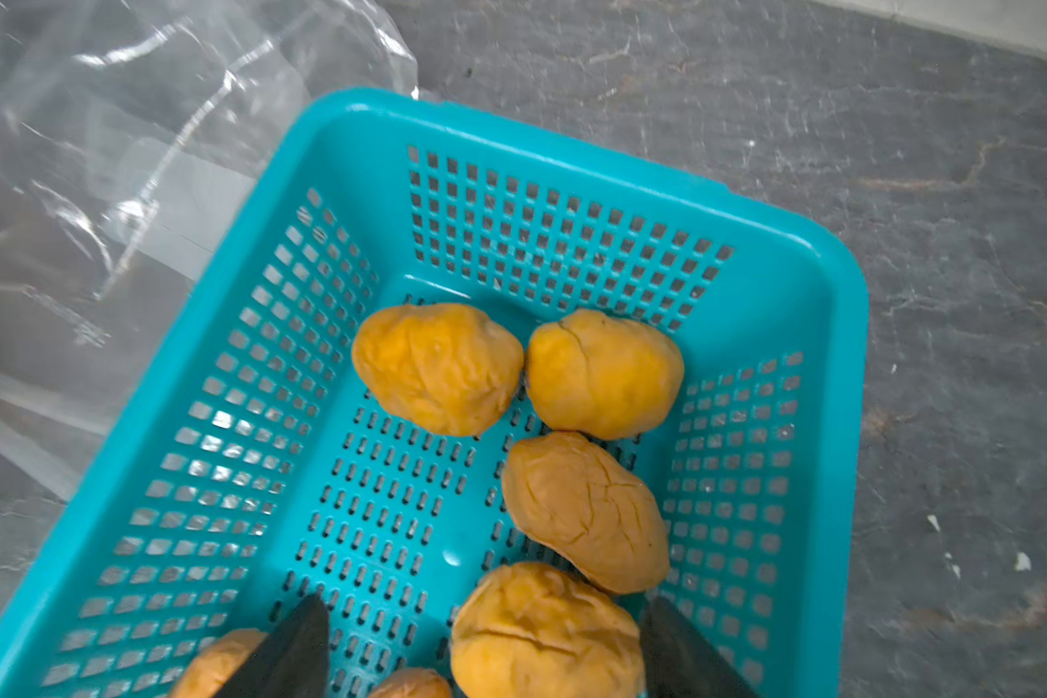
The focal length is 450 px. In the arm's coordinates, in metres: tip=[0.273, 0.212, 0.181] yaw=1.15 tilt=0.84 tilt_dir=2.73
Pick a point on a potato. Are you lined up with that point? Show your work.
Potato: pixel (547, 661)
Where the gripper would land if lowered vertically: (495, 579)
Gap right in the image ≈ 0.022 m
Gap up in the image ≈ -0.027 m
Image right, in the arm's axes = (cos(yaw), sin(yaw)) = (cos(1.15), sin(1.15)) = (0.408, 0.913)
Image up, in the arm's axes = (-sin(yaw), cos(yaw)) = (-0.913, 0.408)
Move = gap right × image right + gap up × image up = 0.022 × (0.408, 0.913) + (-0.027) × (-0.913, 0.408) = (0.034, 0.009) m
Goal = tip + move = (0.273, 0.212) + (0.034, 0.009) = (0.307, 0.221) m
Distance to move = √(0.034² + 0.009²) = 0.035 m
Lined up (within 0.02 m)? 0.035 ≥ 0.02, so no
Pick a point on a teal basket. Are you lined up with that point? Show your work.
Teal basket: pixel (261, 493)
Where the gripper would land if lowered vertically: (495, 579)
Gap right in the image ≈ -0.120 m
Gap up in the image ≈ 0.035 m
Image right, in the arm's axes = (cos(yaw), sin(yaw)) = (cos(1.15), sin(1.15)) = (0.408, 0.913)
Image up, in the arm's axes = (-sin(yaw), cos(yaw)) = (-0.913, 0.408)
Move = gap right × image right + gap up × image up = -0.120 × (0.408, 0.913) + 0.035 × (-0.913, 0.408) = (-0.081, -0.095) m
Goal = tip + move = (0.273, 0.212) + (-0.081, -0.095) = (0.192, 0.117) m
Distance to move = √((-0.081)² + (-0.095)²) = 0.125 m
Lined up (within 0.02 m)? 0.125 ≥ 0.02, so no
